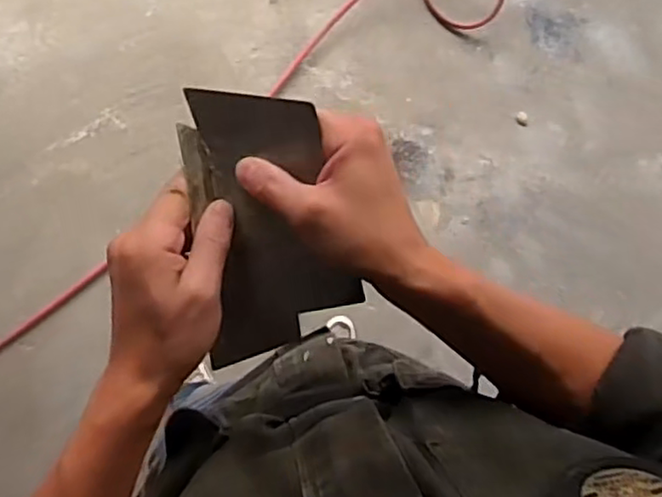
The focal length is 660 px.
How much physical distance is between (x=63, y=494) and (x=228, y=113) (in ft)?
0.742

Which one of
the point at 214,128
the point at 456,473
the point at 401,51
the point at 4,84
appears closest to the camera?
the point at 456,473

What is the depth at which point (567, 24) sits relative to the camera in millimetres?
1595

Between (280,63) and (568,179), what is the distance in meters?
0.742

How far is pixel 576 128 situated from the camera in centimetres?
160.1

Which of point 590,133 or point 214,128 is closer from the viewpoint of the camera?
point 214,128

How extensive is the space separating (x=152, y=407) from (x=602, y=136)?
4.923 ft

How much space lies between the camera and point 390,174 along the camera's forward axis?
0.364 m

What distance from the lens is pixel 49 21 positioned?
1427 millimetres

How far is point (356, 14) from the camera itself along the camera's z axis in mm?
1497

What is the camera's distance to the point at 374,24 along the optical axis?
151.1 cm

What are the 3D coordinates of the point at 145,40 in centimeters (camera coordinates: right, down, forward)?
(-40.9, -45.8, 145.6)

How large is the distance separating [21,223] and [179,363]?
1180mm

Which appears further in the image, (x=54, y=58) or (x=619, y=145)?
(x=619, y=145)

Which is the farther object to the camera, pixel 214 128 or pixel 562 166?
pixel 562 166

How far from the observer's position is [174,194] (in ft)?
1.213

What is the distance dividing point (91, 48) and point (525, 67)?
38.93 inches

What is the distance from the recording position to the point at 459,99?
61.08 inches

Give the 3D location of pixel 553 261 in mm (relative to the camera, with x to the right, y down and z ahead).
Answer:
(541, 32, 1609)

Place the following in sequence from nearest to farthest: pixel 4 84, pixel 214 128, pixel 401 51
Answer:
pixel 214 128 → pixel 4 84 → pixel 401 51

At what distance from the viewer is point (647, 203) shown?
5.430 feet

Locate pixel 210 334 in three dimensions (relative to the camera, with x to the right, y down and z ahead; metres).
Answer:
(-0.067, 0.048, 0.369)

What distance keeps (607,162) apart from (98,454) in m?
1.527
